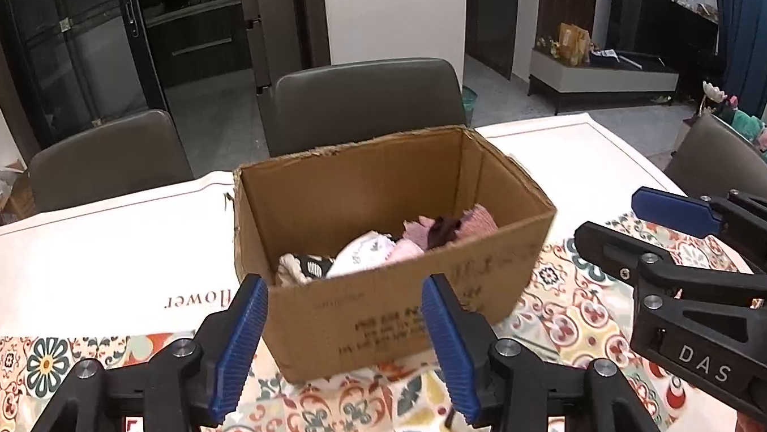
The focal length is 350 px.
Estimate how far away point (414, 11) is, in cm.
122.6
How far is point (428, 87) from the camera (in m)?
0.639
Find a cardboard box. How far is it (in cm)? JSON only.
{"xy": [312, 202], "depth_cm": 34.3}
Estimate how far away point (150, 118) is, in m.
0.548
